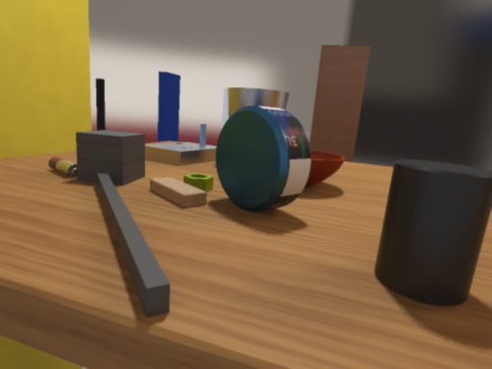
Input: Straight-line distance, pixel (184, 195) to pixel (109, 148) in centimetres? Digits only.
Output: 10.5
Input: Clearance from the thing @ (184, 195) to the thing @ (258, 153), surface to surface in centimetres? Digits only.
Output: 1.6
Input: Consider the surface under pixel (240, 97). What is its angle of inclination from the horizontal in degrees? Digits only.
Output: 83
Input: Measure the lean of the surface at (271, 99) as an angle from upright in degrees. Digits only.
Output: 7
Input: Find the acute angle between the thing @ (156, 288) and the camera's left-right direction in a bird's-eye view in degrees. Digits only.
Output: 61
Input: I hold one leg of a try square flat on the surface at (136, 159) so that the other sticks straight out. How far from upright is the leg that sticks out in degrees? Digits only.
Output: 90
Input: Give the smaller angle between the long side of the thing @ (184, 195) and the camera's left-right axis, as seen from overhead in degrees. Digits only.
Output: 49
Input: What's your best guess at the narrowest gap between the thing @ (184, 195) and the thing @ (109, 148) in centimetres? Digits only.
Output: 3.0
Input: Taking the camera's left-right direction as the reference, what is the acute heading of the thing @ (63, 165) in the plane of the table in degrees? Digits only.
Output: 40
